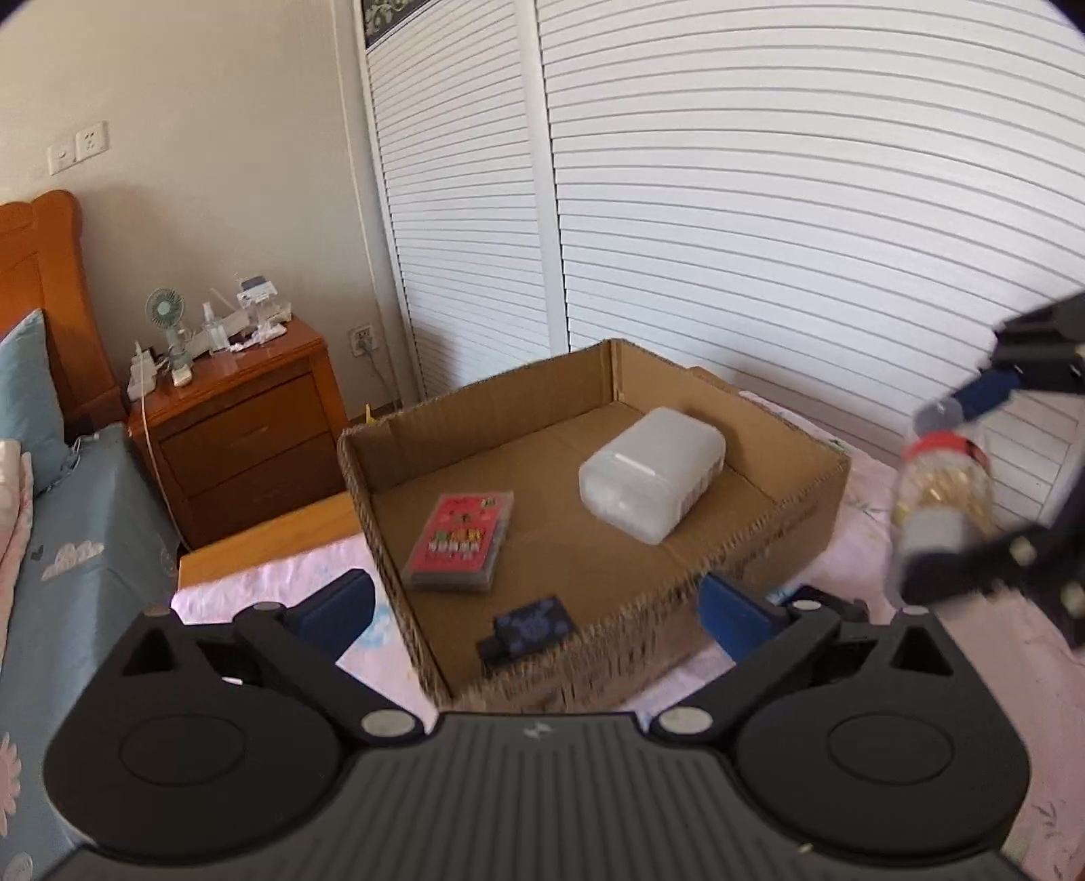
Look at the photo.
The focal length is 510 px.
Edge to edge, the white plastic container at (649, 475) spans 0.065 m.
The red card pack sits 0.298 m from the camera.
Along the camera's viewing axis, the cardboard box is 0.434 m out.
